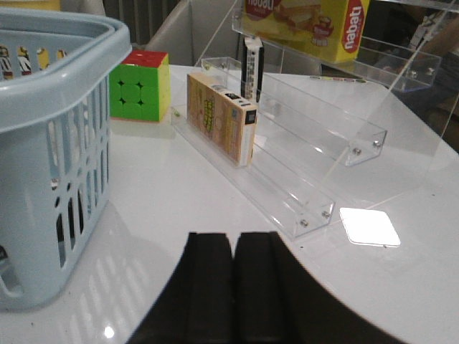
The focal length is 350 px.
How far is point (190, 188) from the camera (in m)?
0.43
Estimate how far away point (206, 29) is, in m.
1.05
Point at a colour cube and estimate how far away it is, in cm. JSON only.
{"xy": [139, 80], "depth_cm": 54.3}
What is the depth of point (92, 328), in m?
0.27
